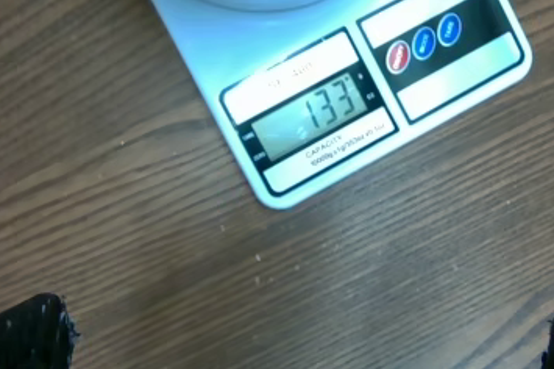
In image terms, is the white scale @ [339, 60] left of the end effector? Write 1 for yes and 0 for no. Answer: 0
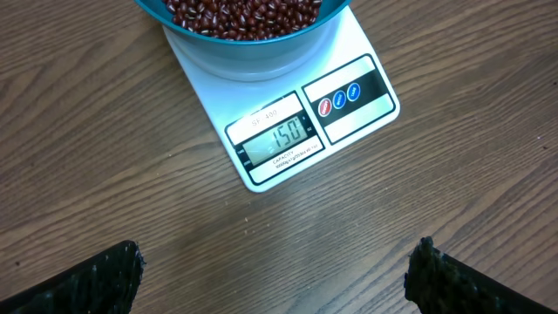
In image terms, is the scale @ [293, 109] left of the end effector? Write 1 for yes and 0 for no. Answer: 0
